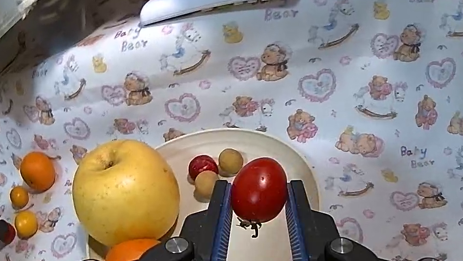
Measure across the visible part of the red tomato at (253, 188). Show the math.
Physical span ≈ 2.5 cm
Edge pixels: (237, 173), (279, 213)
Span in pixels = √((279 − 237)² + (213 − 173)²) = 58 px
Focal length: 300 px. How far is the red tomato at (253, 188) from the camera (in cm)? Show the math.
Depth = focal length × physical span / span in pixels = 300 × 2.5 / 58 = 12.9 cm
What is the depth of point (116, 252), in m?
0.164
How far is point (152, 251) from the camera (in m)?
0.074
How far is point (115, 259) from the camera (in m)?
0.158
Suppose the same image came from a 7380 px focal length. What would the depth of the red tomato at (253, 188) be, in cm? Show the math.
Depth = focal length × physical span / span in pixels = 7380 × 2.5 / 58 = 318.1 cm
